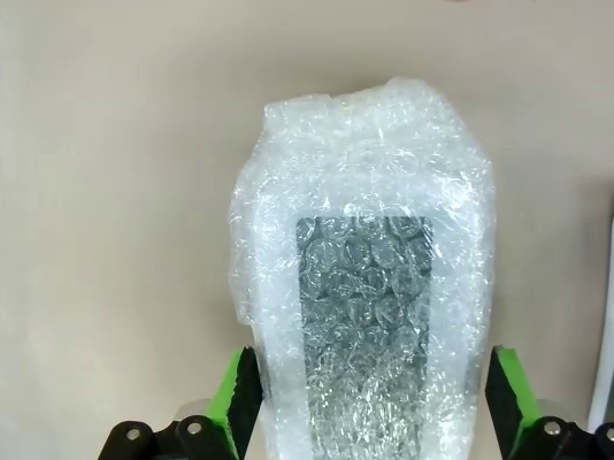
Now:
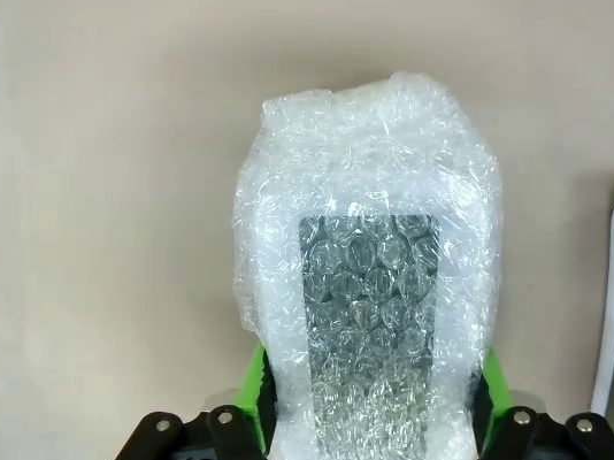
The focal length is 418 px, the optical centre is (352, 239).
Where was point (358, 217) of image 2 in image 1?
[352, 218]
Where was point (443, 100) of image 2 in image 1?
[439, 106]
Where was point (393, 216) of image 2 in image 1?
[387, 217]
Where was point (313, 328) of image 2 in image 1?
[309, 323]
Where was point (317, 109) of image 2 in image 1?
[315, 110]
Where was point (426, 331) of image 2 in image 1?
[419, 330]
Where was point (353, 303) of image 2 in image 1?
[348, 300]
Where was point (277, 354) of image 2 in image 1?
[273, 349]
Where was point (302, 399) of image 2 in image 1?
[297, 393]
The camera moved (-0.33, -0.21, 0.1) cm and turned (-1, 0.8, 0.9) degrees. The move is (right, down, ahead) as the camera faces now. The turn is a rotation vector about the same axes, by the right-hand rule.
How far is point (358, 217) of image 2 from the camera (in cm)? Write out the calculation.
In image 1: (352, 218)
Lens distortion: small
Without the rotation = (352, 218) rotated by (1, -0.8, -0.9) degrees = (346, 211)
Parallax in x = 346 - 358 = -12 px
Pixels from centre = 346 - 352 = -6 px
Depth = (focal length * move right - pixels from centre * move ahead) / parallax = (418 * (-0.33) - (-6) * 0.1) / (-12) = (-137.94 - (-0.6)) / (-12) = -137.34 / (-12) = 11.4 cm
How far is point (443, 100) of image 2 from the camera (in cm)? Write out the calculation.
In image 1: (439, 106)
Lens distortion: too large to triangulate
Depth: about 11.5 cm
